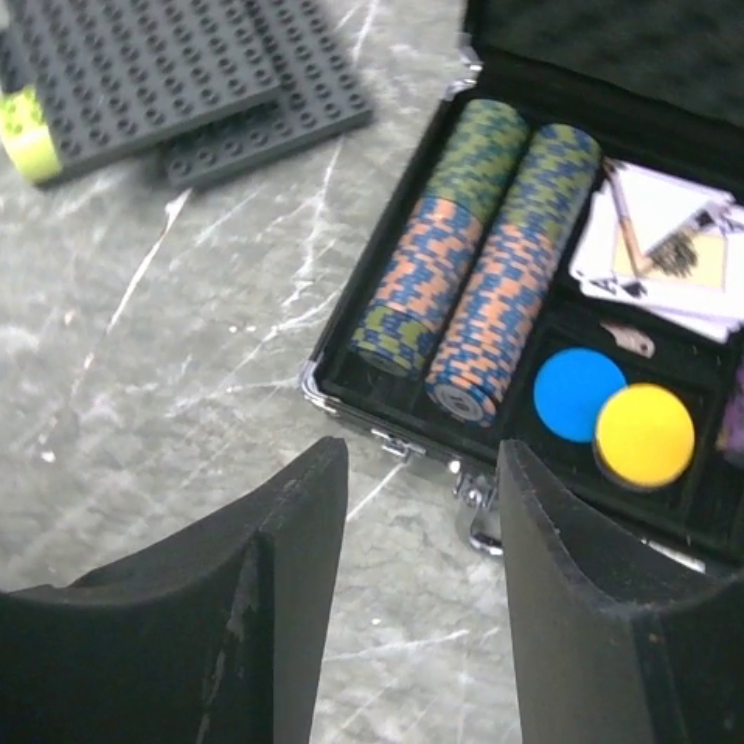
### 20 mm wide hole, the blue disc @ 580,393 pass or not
Nope

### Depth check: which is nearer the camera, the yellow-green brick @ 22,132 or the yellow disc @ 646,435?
The yellow disc is nearer the lens.

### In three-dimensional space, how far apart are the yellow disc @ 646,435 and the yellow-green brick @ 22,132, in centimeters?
Estimated: 39.7 cm.

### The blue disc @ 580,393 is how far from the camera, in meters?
It's 0.357 m away.

